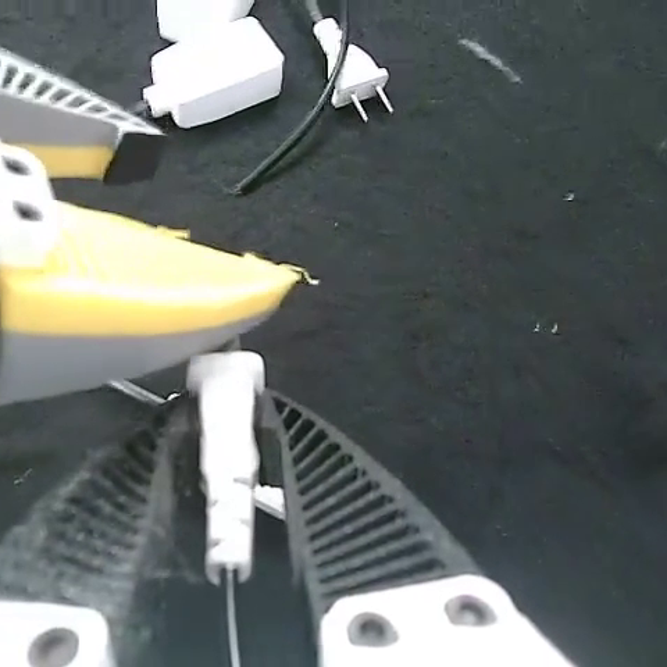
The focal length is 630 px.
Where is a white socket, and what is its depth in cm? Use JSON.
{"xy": [225, 474], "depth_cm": 11.3}
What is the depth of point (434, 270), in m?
0.24
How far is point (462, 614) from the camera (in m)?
0.08
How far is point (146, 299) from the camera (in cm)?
9.3
